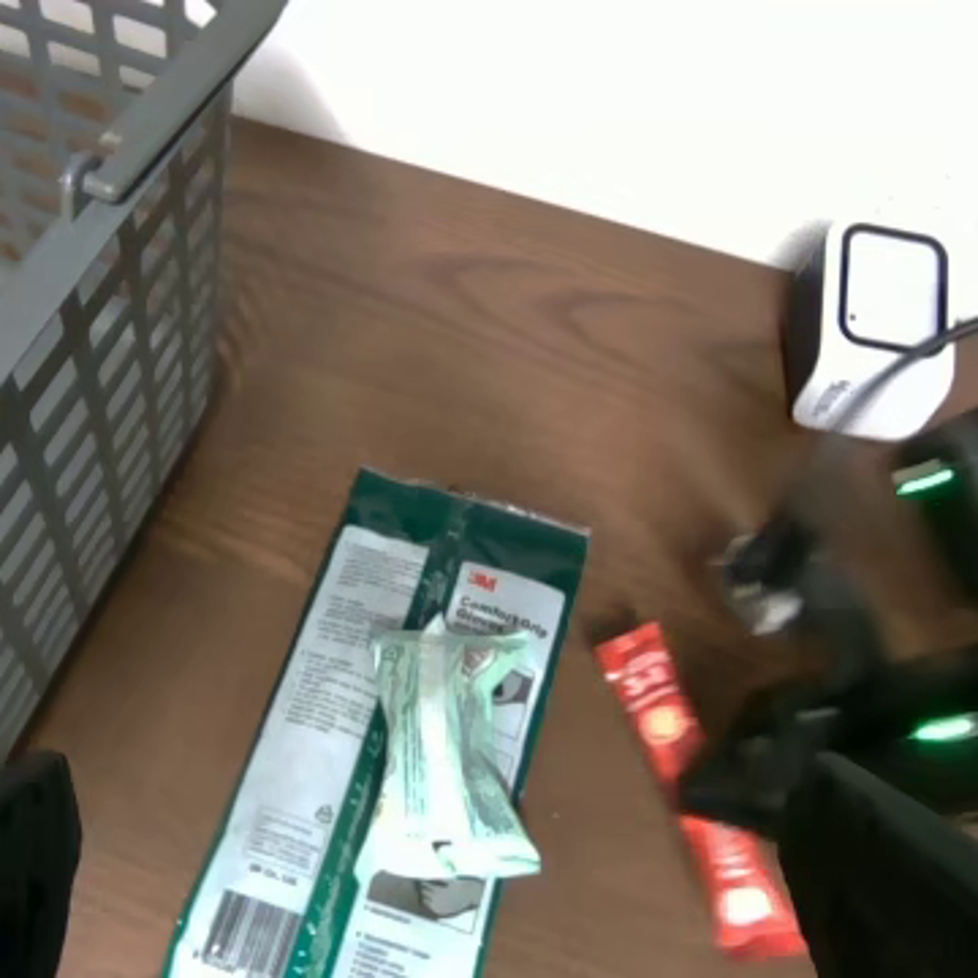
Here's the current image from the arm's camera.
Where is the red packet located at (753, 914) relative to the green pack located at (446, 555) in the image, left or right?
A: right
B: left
A
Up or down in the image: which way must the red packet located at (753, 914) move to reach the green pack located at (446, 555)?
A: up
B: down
A
